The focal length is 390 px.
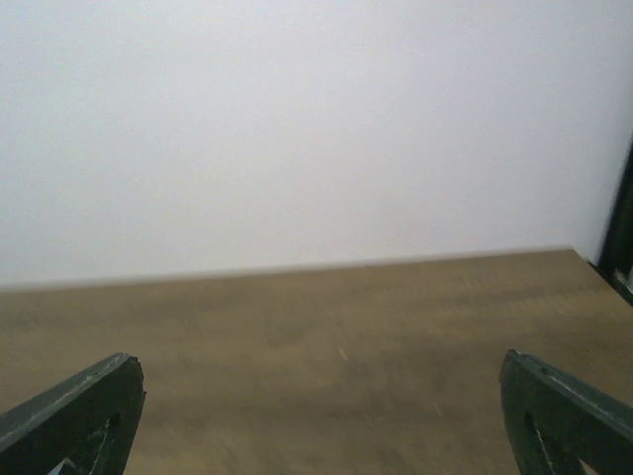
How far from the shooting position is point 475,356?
1.183ft

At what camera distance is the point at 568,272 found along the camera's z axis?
450mm

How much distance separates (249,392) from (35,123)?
415mm

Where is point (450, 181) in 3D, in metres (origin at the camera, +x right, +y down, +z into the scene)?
(0.168, -0.069, 0.477)

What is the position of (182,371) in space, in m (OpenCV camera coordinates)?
(-0.133, 0.136, 0.388)

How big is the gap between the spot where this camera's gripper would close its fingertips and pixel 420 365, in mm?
294

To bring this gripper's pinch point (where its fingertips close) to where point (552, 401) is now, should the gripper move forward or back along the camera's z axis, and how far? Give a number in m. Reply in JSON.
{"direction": "back", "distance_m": 0.021}

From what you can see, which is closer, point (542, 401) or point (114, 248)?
point (542, 401)

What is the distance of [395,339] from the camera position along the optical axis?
0.39 meters

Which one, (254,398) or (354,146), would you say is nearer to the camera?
(254,398)

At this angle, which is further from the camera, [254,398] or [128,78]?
[128,78]

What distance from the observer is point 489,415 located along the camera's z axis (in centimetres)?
30.8

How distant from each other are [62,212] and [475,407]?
555 millimetres

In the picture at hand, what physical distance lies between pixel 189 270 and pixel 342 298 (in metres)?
0.24

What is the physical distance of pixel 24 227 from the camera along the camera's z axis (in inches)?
21.51

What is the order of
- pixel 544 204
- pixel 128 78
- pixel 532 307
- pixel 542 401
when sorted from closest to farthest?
pixel 542 401 → pixel 532 307 → pixel 128 78 → pixel 544 204

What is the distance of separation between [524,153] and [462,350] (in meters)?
0.25

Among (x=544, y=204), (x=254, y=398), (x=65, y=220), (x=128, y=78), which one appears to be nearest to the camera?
(x=254, y=398)

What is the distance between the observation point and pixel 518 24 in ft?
1.27

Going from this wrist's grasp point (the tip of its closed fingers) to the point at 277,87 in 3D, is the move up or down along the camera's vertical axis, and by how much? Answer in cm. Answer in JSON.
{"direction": "up", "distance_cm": 20.2}

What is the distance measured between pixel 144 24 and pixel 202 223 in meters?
0.24

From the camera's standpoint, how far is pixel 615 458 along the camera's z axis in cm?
6.0

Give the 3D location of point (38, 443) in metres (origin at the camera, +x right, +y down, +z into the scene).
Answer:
(-0.045, 0.034, 0.062)

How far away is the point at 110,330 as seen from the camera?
45.8cm

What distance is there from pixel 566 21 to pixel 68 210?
2.085 feet

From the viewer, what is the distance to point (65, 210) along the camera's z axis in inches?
20.81

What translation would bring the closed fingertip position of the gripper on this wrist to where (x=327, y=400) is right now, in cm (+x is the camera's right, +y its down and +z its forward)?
(1.0, 10.9, 24.4)
